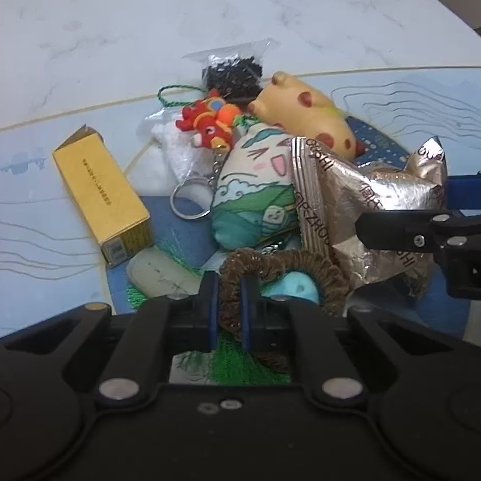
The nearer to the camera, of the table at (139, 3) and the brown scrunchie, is the brown scrunchie.
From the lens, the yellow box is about 19.1cm away.
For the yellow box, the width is 3.0cm.
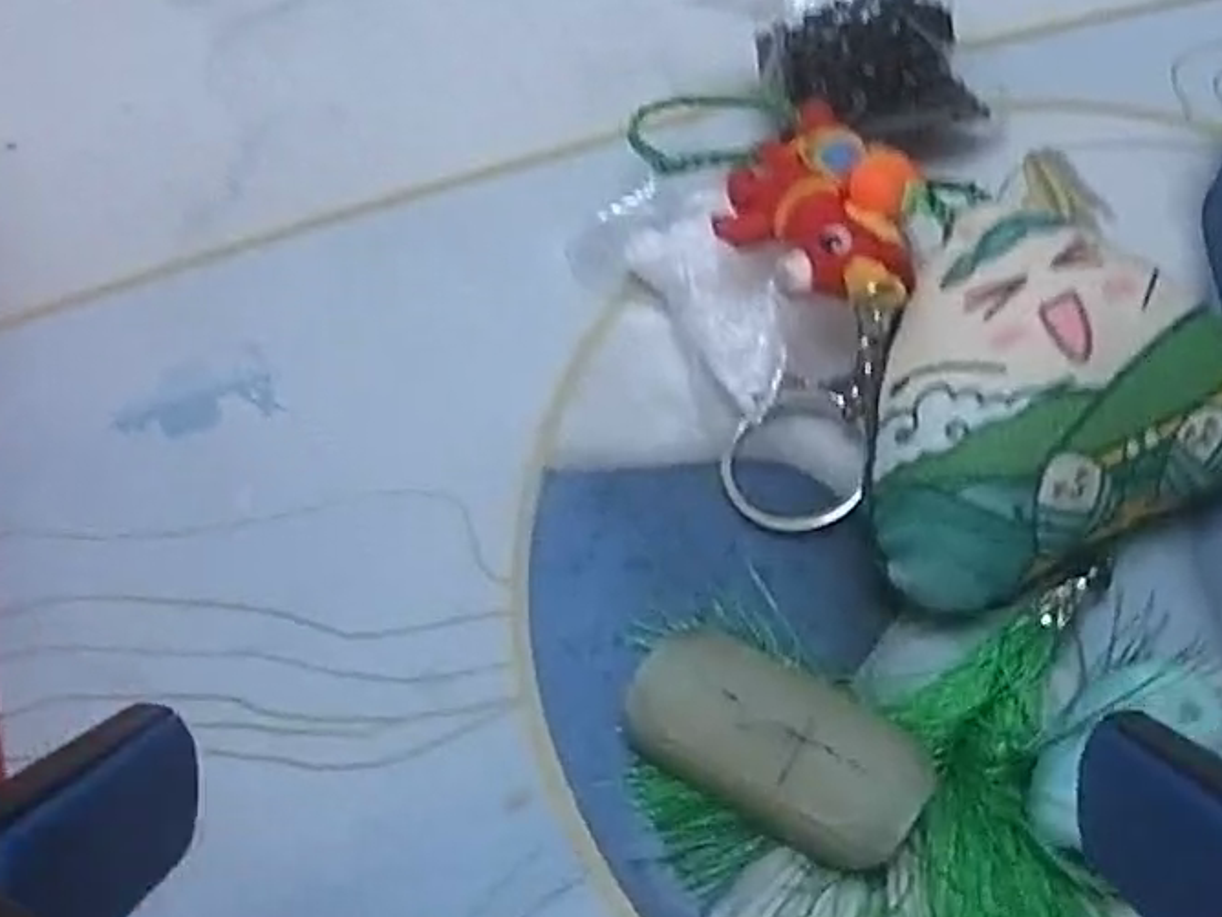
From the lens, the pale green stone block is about 20.5cm away.
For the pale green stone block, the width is 2.5cm.
